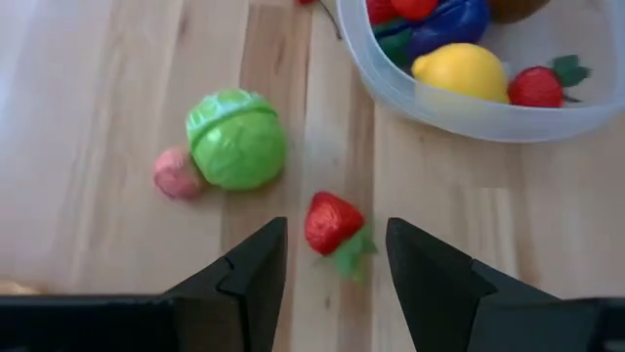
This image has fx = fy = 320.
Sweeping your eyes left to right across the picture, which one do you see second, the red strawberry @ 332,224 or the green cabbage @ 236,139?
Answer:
The red strawberry.
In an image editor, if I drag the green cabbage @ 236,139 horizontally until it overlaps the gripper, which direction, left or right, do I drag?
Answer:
Right.
